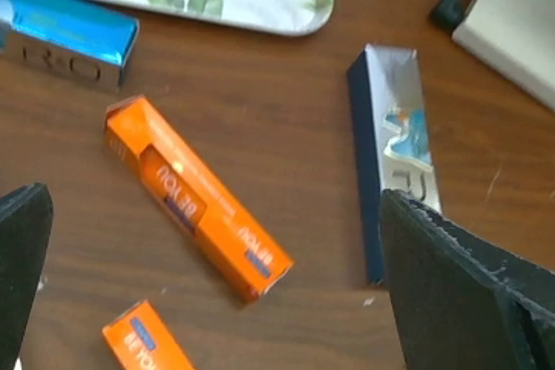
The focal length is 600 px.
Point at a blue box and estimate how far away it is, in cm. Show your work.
Position in the image: (394, 160)
Endpoints: (357, 166), (430, 159)
Size in pixels = √((430 − 357)² + (166 − 159)²) = 73 px
Real size ≈ 5.7 cm
Distance = focal length × real size ÷ size in pixels = 600 × 5.7 ÷ 73 = 46.8 cm
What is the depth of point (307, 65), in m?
0.523
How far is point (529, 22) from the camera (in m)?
0.574
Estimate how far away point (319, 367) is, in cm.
41.1
